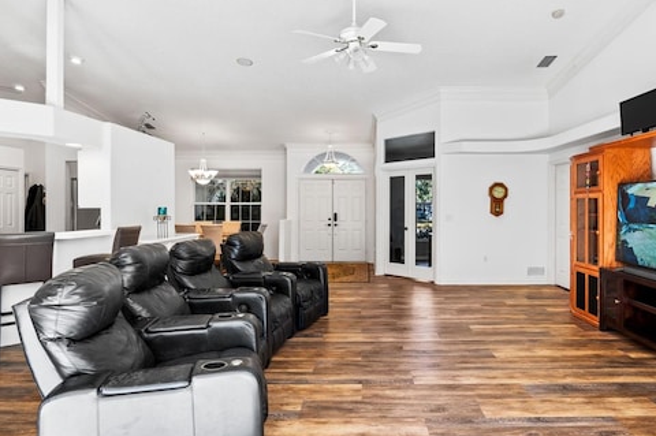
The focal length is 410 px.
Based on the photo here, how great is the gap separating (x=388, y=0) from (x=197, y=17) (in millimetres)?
2475

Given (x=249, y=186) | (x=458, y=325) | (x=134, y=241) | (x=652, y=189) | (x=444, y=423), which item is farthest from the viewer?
(x=249, y=186)

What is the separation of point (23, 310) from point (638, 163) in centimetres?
524

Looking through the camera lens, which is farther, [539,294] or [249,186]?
[249,186]

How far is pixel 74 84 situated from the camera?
311 inches

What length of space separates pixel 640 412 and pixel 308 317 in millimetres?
2982

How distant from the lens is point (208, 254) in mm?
4049

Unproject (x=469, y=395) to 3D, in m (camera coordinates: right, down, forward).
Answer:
(0.99, 1.23, 2.76)

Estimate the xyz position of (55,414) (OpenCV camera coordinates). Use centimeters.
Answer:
(-103, 75, 170)

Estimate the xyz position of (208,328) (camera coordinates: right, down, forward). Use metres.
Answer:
(-0.73, 0.69, 2.67)

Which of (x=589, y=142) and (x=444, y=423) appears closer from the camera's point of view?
(x=444, y=423)

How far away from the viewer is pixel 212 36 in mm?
5891

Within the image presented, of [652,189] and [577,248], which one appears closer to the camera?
[652,189]

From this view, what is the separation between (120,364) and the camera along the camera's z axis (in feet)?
6.96

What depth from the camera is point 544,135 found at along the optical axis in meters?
6.66

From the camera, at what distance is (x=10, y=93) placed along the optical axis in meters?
8.52

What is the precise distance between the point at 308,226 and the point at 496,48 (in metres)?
6.10

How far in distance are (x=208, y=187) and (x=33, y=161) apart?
393cm

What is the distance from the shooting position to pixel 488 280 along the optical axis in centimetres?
687

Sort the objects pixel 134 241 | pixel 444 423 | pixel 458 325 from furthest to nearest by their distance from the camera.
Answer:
pixel 134 241
pixel 458 325
pixel 444 423

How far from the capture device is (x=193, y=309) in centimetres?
347

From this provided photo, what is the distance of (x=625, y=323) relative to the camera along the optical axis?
3731 mm

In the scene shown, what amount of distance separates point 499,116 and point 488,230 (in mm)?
1965
